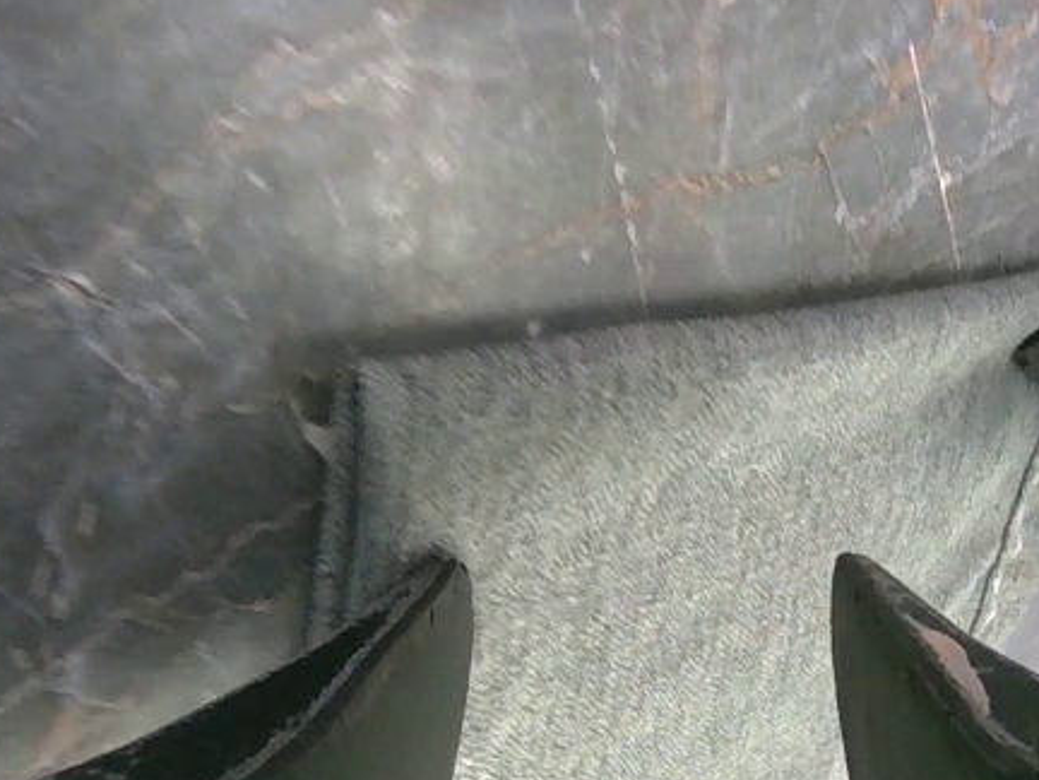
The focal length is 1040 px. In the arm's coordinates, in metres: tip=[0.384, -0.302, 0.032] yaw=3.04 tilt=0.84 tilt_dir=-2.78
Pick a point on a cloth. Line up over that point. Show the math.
Cloth: at (650, 468)
Going straight down, the gripper lands at: (554, 522)
Gap right in the picture ≈ 0.021 m
Gap up in the picture ≈ 0.000 m
Picture right, in the arm's axes = (cos(yaw), sin(yaw)) = (cos(3.04), sin(3.04)) = (-0.995, 0.101)
Picture up, in the arm's axes = (-sin(yaw), cos(yaw)) = (-0.101, -0.995)
Move = gap right · picture right + gap up · picture up = 0.021 · (-0.995, 0.101) + 0.000 · (-0.101, -0.995) = (-0.021, 0.002) m
Target = tip + move = (0.384, -0.302) + (-0.021, 0.002) = (0.363, -0.300) m
Distance to move = √((-0.021)² + 0.002²) = 0.021 m
Lined up before moving (within 0.02 m)? 0.021 ≥ 0.02, so no
